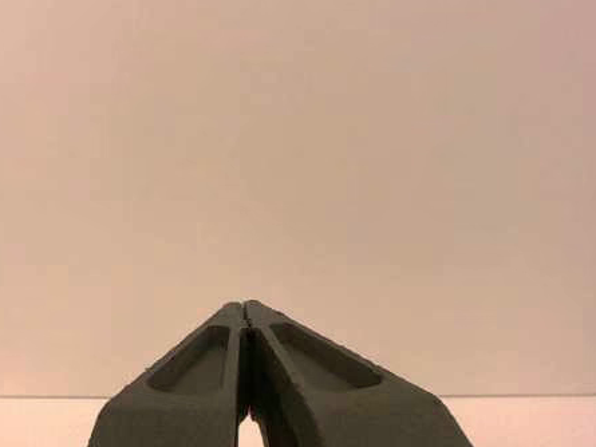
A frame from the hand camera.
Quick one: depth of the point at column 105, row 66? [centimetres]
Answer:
about 54.0 centimetres
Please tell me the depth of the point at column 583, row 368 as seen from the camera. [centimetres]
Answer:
about 75.9 centimetres
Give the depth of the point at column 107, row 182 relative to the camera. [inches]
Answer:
about 22.7 inches
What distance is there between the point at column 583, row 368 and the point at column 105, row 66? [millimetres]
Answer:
about 658 millimetres
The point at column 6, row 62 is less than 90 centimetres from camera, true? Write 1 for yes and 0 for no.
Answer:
1
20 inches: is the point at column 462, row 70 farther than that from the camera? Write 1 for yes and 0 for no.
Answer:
1
